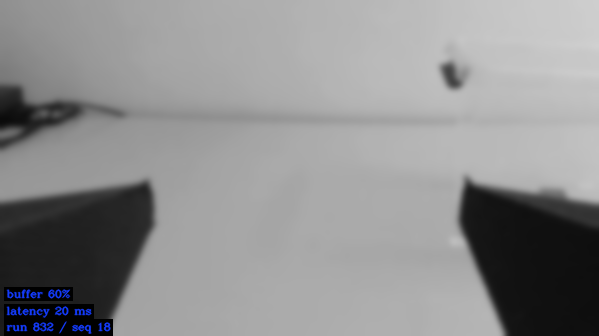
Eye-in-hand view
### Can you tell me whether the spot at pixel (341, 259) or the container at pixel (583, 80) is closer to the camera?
the container at pixel (583, 80)

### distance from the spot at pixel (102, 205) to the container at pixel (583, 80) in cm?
36.9 cm

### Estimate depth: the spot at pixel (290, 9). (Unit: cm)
72.7 cm

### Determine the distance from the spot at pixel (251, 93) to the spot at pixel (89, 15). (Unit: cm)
30.6 cm

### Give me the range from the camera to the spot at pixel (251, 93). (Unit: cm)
78.9 cm

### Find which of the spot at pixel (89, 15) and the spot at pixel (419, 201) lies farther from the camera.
the spot at pixel (89, 15)

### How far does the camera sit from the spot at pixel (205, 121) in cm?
80.2 cm

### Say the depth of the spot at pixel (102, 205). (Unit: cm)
8.5 cm

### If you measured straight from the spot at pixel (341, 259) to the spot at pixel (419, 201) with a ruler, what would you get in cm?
14.7 cm

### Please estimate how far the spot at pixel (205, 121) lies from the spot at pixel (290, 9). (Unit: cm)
23.2 cm

